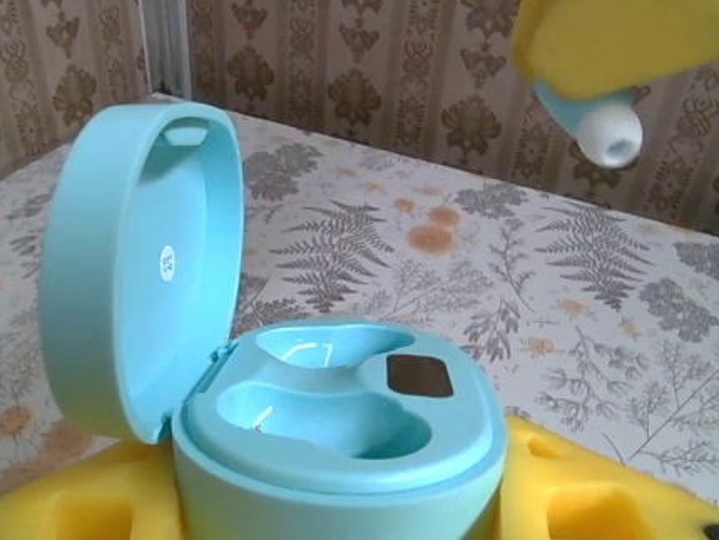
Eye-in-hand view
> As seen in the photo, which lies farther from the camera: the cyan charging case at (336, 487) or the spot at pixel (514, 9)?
the spot at pixel (514, 9)
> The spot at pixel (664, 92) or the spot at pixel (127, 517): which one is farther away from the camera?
the spot at pixel (664, 92)
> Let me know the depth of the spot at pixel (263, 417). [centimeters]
8.2 cm
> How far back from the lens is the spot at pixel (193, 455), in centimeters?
6.8 cm
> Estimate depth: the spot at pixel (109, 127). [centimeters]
6.4 cm
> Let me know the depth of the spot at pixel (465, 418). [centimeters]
7.6 cm
